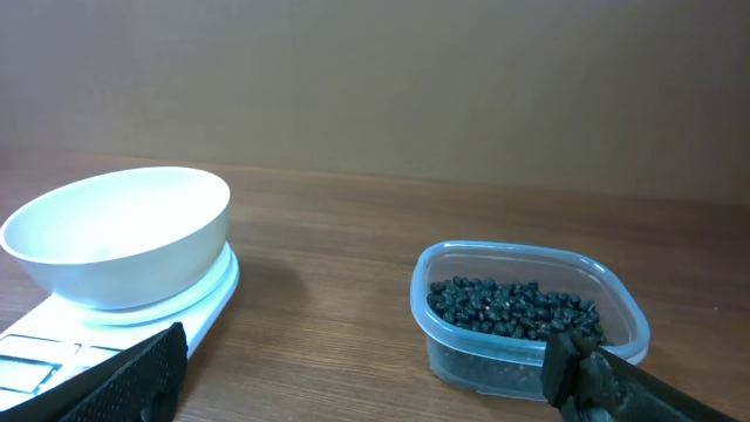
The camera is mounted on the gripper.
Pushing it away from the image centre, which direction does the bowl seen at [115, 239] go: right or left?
Left
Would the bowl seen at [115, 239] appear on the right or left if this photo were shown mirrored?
Right
